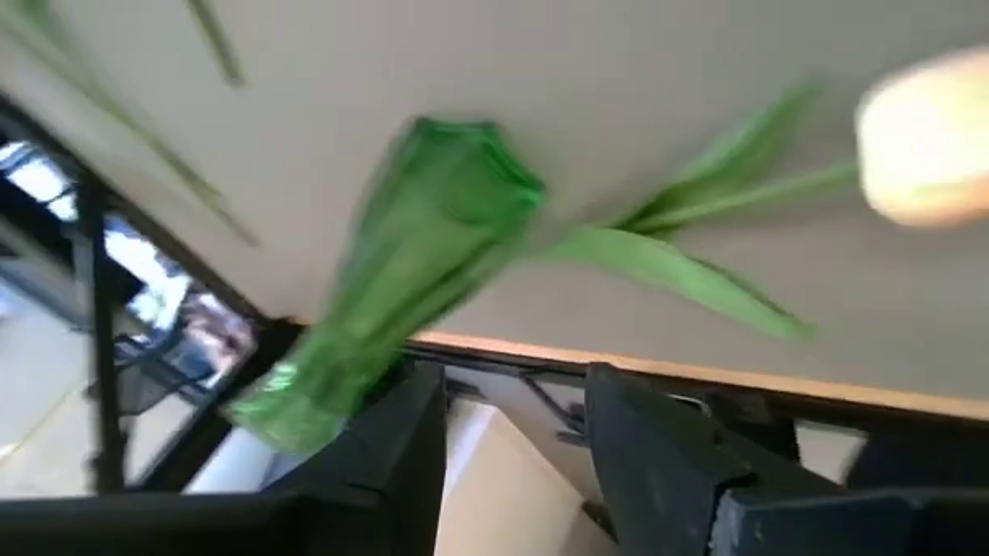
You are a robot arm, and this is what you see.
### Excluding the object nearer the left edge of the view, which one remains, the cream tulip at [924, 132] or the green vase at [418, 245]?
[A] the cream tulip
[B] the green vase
[A]

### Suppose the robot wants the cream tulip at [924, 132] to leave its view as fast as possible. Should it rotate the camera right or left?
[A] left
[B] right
[A]

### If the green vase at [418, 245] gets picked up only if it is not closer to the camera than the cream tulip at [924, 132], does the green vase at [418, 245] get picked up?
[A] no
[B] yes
[B]

